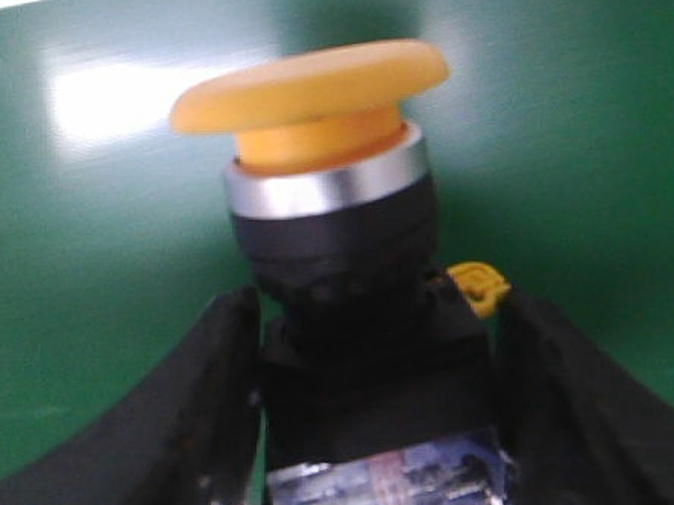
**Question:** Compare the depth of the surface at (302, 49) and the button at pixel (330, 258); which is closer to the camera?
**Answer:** The button at pixel (330, 258).

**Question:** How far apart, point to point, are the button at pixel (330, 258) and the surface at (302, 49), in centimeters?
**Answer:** 10.4 cm.

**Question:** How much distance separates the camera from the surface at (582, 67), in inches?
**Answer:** 7.5 in.

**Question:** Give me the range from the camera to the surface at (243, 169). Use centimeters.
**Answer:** 11.0 cm.

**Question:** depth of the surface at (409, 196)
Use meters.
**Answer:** 0.106 m.

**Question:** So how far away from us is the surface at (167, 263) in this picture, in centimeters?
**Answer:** 20.9 cm.

